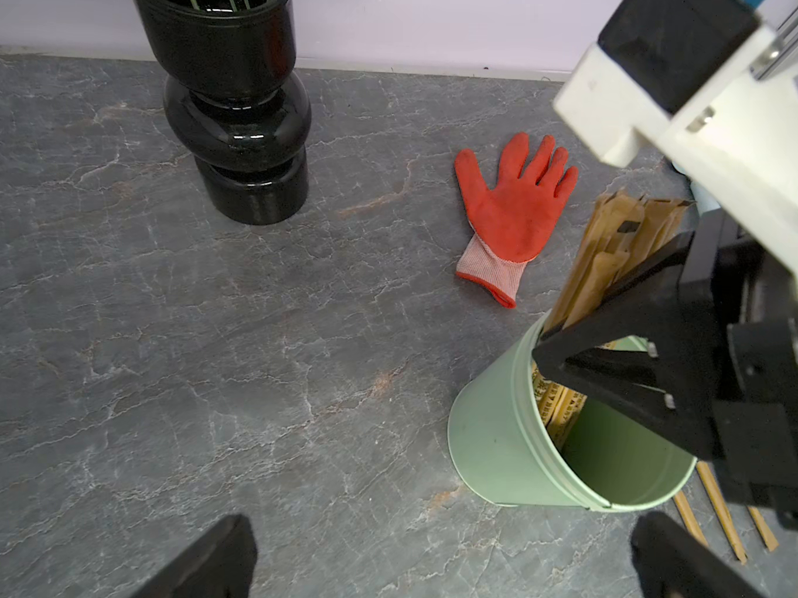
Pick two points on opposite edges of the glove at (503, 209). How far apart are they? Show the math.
Real size ≈ 11.0 cm
Edges: (460, 187), (551, 233)
Size in the image = √((551 − 460)² + (233 − 187)²) = 102 px
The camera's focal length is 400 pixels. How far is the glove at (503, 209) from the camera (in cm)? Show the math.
Distance from the camera = focal length × real size ÷ size in the image = 400 × 11.0 ÷ 102 = 43.1 cm
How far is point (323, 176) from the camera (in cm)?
40.9
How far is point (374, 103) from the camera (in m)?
0.465
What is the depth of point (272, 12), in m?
0.235
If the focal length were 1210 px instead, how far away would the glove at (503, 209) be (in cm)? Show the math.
Distance from the camera = focal length × real size ÷ size in the image = 1210 × 11.0 ÷ 102 = 130.5 cm
